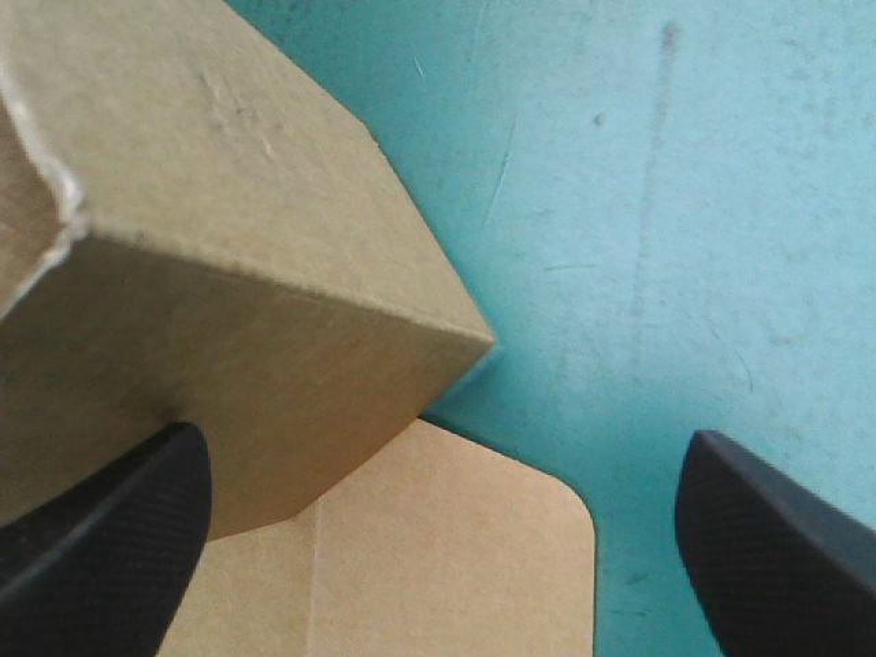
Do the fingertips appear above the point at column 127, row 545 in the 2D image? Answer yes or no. Yes.
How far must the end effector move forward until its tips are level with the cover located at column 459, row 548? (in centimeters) 8.8
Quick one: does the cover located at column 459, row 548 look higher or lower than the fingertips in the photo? Lower.
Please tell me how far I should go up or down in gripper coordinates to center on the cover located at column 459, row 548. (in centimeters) down by 9.3
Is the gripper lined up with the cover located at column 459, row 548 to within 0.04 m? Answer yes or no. No.
